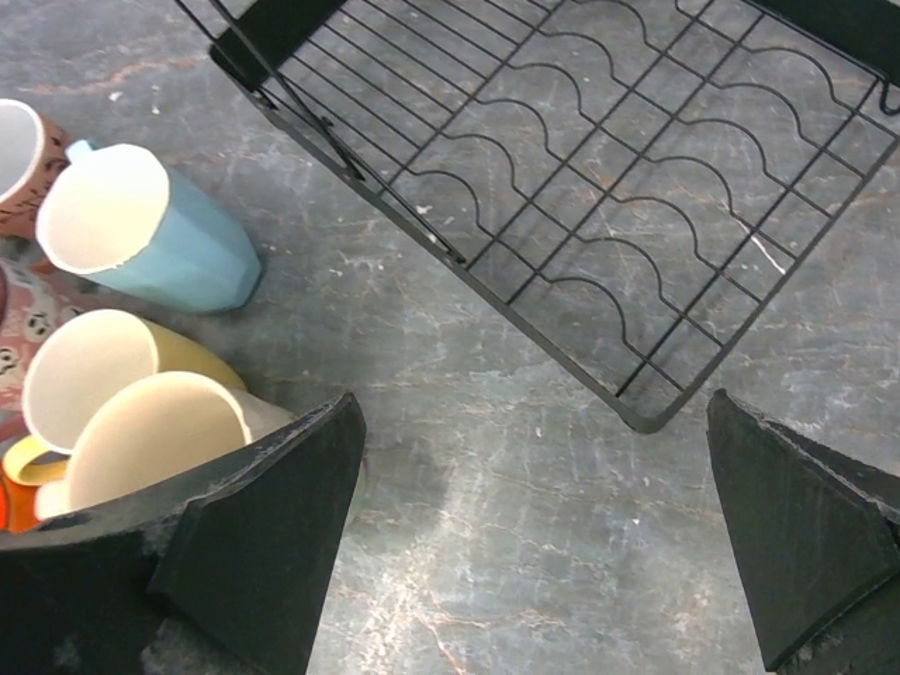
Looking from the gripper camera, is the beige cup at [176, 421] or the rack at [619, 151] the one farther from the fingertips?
the rack
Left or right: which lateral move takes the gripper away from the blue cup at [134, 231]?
right
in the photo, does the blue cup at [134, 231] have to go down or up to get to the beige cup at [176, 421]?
down
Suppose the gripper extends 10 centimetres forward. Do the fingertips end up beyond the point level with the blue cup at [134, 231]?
no
